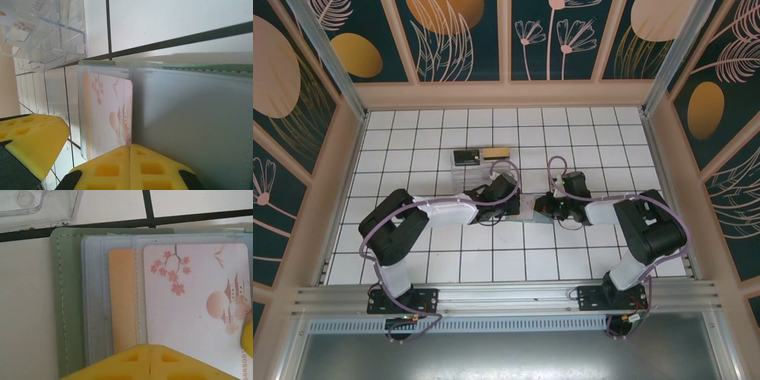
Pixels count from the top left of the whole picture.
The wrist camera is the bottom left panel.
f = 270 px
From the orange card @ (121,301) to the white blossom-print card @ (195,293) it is 3.5 cm.
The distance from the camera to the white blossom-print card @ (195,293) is 12.2 cm.
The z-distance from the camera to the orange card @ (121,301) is 11.2 cm.
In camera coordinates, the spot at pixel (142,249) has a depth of 11.4 cm.
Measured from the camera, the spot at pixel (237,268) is 13.2 cm away.
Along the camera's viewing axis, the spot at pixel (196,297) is 12.3 cm out.
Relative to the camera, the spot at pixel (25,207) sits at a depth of 11.1 cm.
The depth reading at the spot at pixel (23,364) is 11.1 cm.
